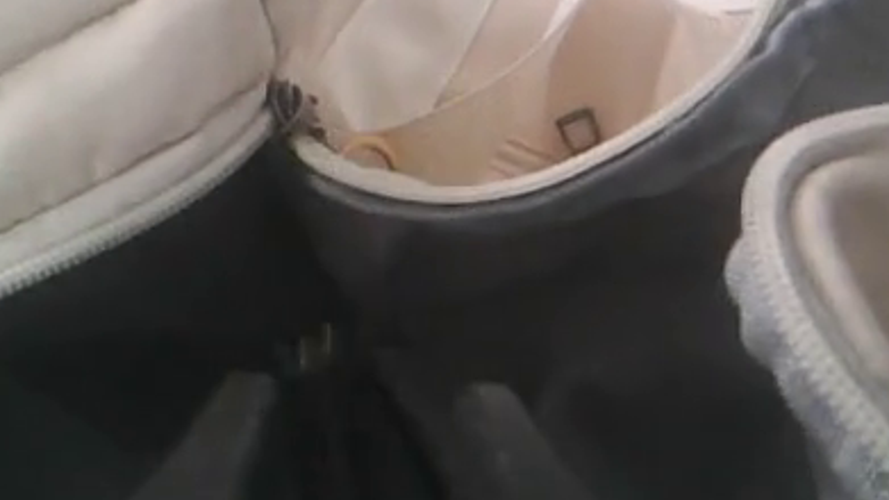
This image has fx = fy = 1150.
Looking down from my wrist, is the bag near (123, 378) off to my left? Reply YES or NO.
YES
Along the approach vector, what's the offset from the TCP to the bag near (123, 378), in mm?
approx. 127 millimetres
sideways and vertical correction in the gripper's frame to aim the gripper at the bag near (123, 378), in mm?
54 millimetres to the left / 65 millimetres down
